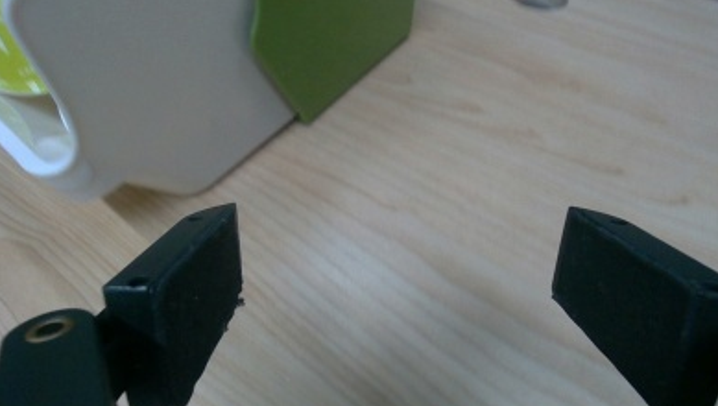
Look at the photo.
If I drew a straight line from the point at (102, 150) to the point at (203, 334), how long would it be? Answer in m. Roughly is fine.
0.10 m.
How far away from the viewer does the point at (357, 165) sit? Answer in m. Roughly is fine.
0.22 m.
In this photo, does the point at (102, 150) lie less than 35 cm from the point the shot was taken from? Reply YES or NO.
YES.
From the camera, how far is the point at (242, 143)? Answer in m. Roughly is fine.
0.21 m.
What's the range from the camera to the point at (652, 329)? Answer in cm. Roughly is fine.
7 cm.
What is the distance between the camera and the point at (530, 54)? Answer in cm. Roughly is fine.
29 cm.
